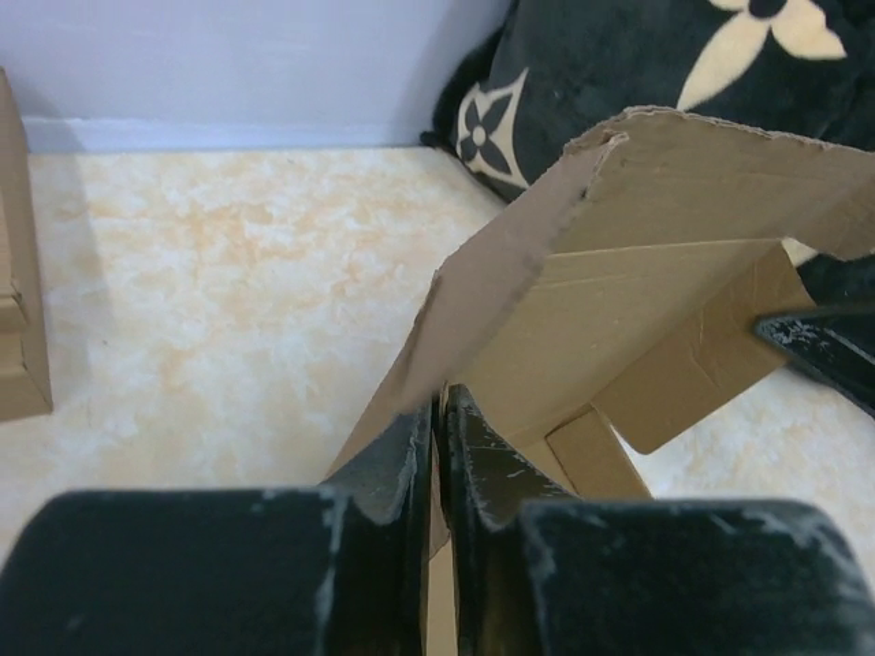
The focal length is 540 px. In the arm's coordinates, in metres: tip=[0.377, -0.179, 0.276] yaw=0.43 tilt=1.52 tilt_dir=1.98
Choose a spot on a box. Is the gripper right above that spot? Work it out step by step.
Box: at (655, 275)
Going straight down, the gripper lands at: (447, 397)
Gap right in the image ~ 0.097 m
Gap up in the image ~ 0.083 m
Image right, in the arm's axes = (cos(yaw), sin(yaw)) = (cos(0.43), sin(0.43)) = (0.909, 0.417)
Image up, in the arm's axes = (-sin(yaw), cos(yaw)) = (-0.417, 0.909)
Move = gap right * image right + gap up * image up = 0.097 * (0.909, 0.417) + 0.083 * (-0.417, 0.909) = (0.054, 0.116) m
Goal = tip + move = (0.377, -0.179) + (0.054, 0.116) = (0.431, -0.063) m
Distance to move = sqrt(0.054**2 + 0.116**2) = 0.128 m
Lined up (within 0.02 m)? 0.128 >= 0.02, so no
